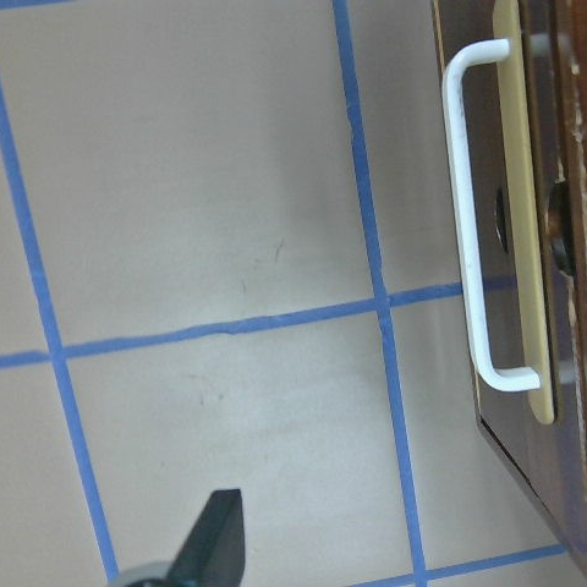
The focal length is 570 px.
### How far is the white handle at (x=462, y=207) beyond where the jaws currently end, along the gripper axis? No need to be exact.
5 inches.

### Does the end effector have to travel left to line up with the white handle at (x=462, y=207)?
Nope.

